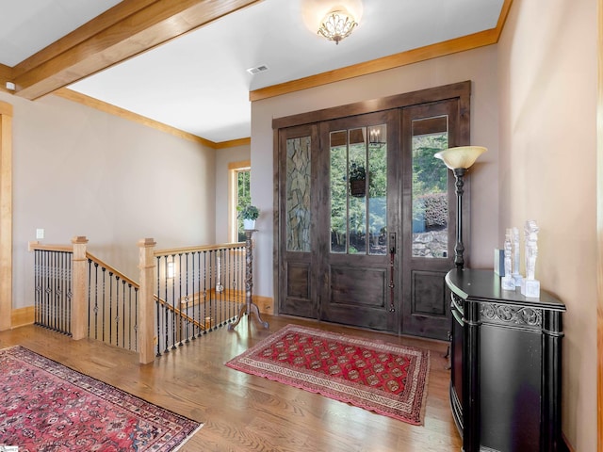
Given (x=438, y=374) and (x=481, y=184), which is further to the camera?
(x=481, y=184)

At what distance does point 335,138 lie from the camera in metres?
3.57

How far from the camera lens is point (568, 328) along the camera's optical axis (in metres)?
1.34

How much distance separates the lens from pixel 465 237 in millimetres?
2930

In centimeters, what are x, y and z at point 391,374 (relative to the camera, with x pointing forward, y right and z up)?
(235, 74, -122)

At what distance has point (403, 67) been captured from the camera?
3213 mm

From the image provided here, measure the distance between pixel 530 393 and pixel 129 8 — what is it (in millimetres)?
3773

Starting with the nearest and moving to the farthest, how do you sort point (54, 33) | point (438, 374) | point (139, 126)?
point (438, 374)
point (54, 33)
point (139, 126)

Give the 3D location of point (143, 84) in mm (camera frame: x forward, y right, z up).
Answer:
(3758, -2079, 1868)

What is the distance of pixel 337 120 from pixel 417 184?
1.27 metres

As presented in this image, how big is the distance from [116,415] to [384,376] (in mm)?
1938

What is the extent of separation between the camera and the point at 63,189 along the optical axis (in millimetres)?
3857

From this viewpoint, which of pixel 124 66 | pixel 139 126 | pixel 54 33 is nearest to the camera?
pixel 54 33

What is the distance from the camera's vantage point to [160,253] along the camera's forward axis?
2.80m

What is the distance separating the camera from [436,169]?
3.04 metres

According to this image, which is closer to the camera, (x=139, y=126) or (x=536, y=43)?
(x=536, y=43)

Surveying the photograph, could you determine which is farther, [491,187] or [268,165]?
[268,165]

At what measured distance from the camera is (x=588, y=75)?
120 cm

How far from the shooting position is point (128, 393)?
2090mm

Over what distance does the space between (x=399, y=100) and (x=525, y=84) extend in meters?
1.35

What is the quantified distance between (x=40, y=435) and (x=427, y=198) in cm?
357

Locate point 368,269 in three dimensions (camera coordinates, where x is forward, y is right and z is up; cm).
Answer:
(338, 80, -52)

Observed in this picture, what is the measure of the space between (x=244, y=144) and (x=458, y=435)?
19.4 ft
